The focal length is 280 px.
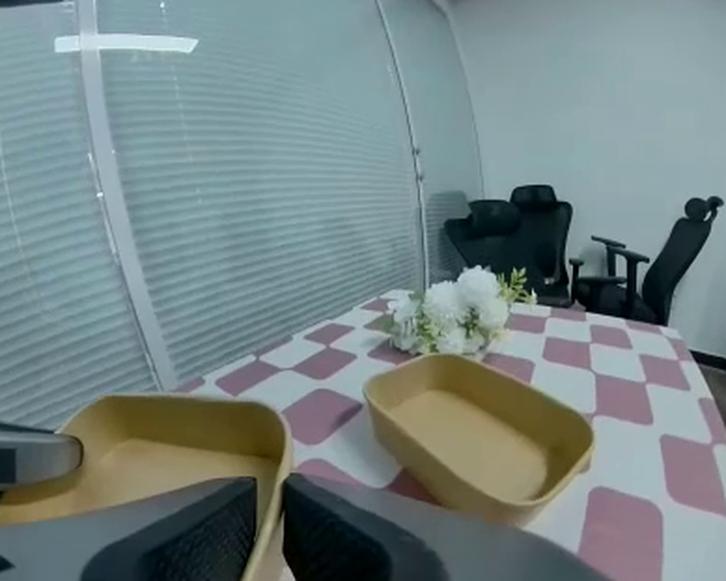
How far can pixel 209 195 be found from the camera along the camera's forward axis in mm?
477

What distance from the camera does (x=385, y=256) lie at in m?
0.981

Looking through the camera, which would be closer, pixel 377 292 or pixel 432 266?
pixel 377 292

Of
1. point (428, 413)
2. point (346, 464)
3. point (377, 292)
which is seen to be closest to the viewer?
point (346, 464)

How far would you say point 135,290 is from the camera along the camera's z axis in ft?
1.199

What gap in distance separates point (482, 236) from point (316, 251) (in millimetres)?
930

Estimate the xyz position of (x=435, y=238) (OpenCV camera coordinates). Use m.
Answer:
(0.324, -0.231, 1.296)

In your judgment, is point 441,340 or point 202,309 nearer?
point 441,340

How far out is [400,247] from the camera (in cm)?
105.6

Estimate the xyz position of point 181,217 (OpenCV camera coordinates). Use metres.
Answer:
(-0.314, -0.143, 0.434)

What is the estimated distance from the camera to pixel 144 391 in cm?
38.3

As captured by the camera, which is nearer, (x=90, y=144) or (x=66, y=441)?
(x=66, y=441)

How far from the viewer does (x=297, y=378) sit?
32.7cm

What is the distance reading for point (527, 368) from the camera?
1.008ft

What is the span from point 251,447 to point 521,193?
7.328 ft

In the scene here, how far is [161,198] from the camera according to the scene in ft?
1.314

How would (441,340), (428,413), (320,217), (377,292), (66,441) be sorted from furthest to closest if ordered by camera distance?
(377,292) → (320,217) → (441,340) → (428,413) → (66,441)

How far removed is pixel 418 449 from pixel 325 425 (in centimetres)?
10.0

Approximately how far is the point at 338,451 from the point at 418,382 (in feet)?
0.352

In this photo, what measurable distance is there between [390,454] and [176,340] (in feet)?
1.417

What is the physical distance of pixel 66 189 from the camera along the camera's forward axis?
0.891 ft

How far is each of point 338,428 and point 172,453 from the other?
15.3 centimetres

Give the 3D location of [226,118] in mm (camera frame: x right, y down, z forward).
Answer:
(-250, -361, 491)
